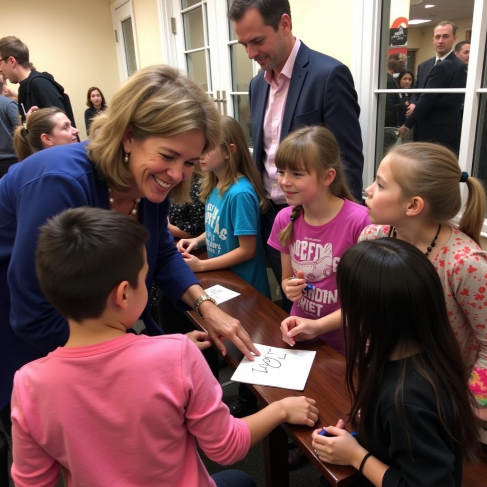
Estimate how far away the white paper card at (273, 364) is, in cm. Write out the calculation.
Edges: (240, 362), (310, 371)
Physical span ≈ 20.0 cm
Span in the image = sqrt((310 - 240)^2 + (371 - 362)^2) = 71 px
Focal length ≈ 410 px
Distance from the camera = focal length * physical span / span in the image = 410 * 20.0 / 71 = 115.5 cm
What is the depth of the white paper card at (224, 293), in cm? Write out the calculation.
Edges: (204, 290), (240, 294)
Physical span ≈ 14.8 cm
Span in the image = sqrt((240 - 204)^2 + (294 - 290)^2) = 36 px
Distance from the camera = focal length * physical span / span in the image = 410 * 14.8 / 36 = 168.6 cm
